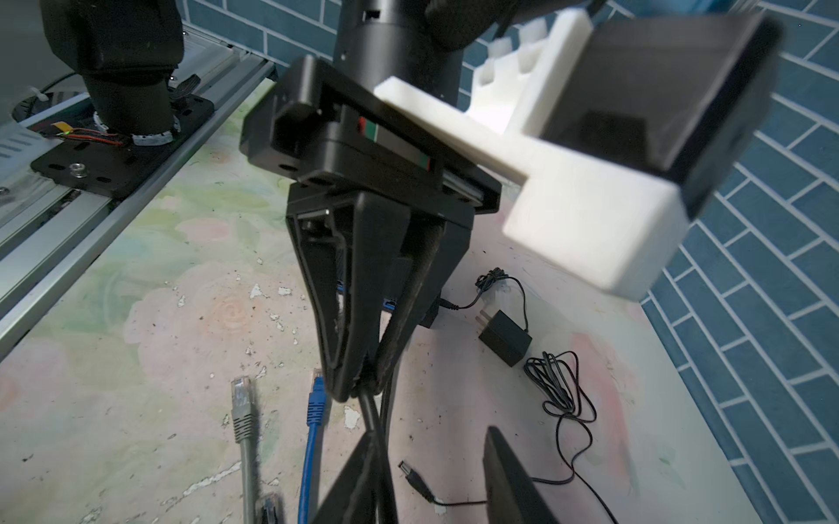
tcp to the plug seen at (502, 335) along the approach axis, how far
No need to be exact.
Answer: about 20 cm
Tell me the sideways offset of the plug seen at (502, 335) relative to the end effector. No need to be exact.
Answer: right by 9 cm
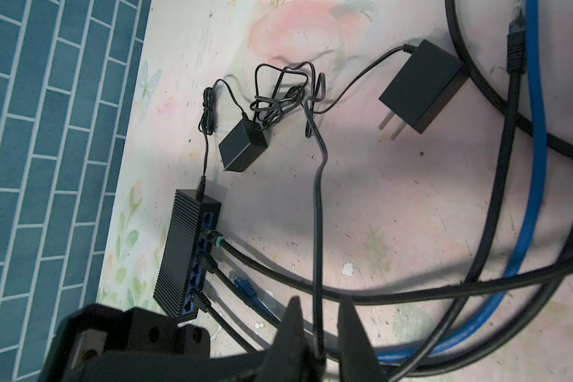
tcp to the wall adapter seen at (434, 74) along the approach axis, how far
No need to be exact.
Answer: about 12 cm
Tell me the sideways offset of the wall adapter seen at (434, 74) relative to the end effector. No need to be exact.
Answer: right by 8 cm
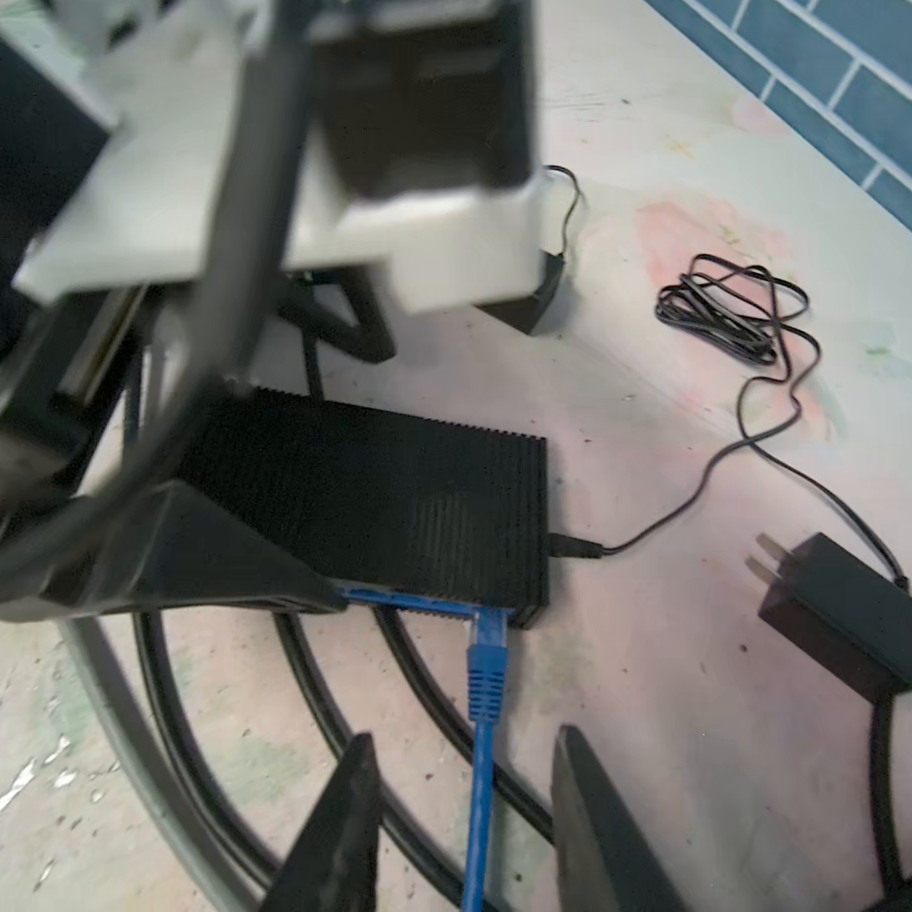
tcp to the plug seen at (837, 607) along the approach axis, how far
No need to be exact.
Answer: about 10 cm
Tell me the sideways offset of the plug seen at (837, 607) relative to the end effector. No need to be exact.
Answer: right by 14 cm
